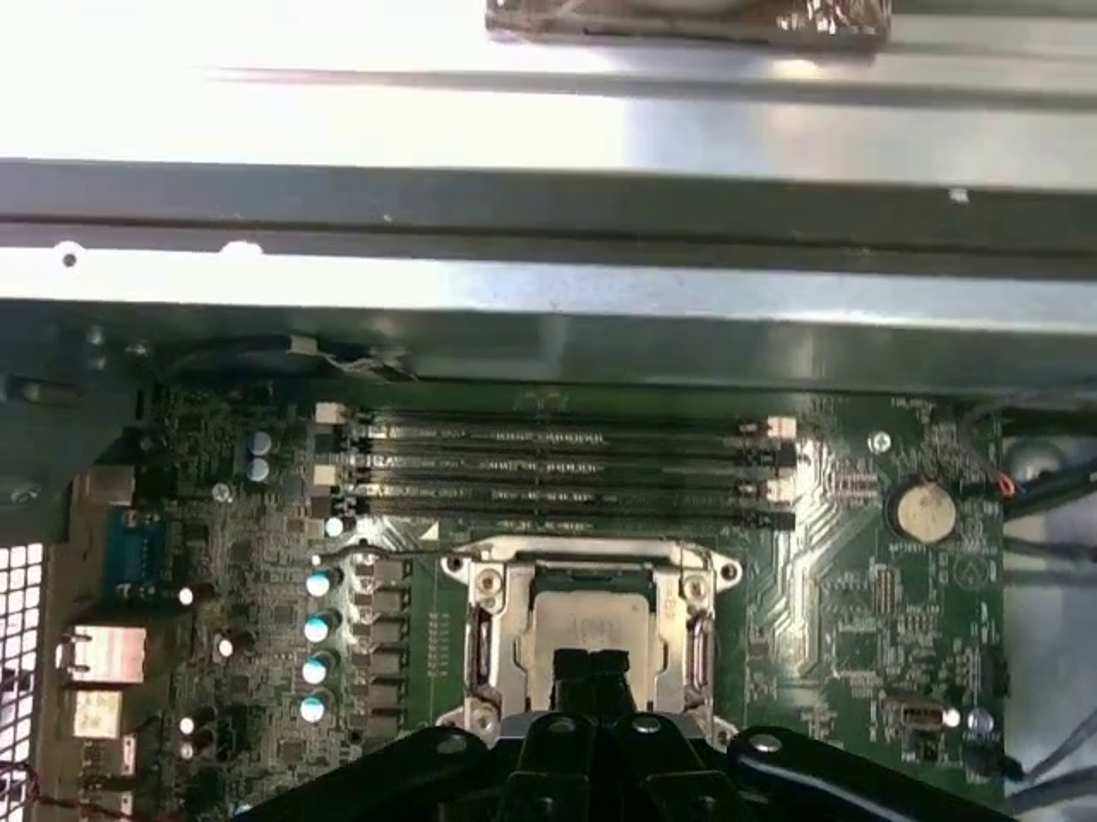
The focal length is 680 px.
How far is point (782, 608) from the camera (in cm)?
23.2
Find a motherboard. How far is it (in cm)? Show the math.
Pixel: (340, 543)
Endpoints: (104, 603), (1002, 585)
Span in pixels = √((1002 − 104)² + (603 − 585)²) = 898 px
Actual span ≈ 30.3 cm
Depth = focal length × actual span ÷ span in pixels = 680 × 30.3 ÷ 898 = 22.9 cm
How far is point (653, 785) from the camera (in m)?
0.095
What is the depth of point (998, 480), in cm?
21.6
